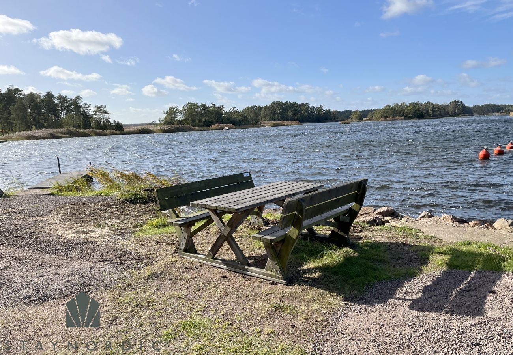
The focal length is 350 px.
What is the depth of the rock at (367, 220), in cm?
743.8
